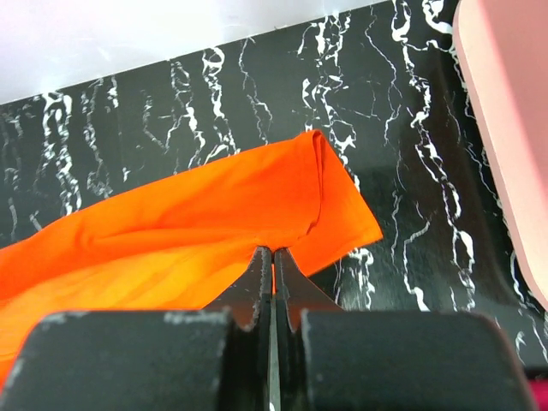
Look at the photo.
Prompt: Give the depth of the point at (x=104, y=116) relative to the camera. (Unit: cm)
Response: About 41.2 cm

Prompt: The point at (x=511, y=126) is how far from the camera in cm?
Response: About 30.9 cm

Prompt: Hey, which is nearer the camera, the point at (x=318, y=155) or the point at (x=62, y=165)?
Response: The point at (x=318, y=155)

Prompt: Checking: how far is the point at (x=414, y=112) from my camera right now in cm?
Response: About 35.6 cm

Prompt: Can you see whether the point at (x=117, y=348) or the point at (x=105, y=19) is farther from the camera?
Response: The point at (x=105, y=19)

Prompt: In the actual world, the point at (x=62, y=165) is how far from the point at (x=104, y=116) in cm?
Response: About 8.1 cm

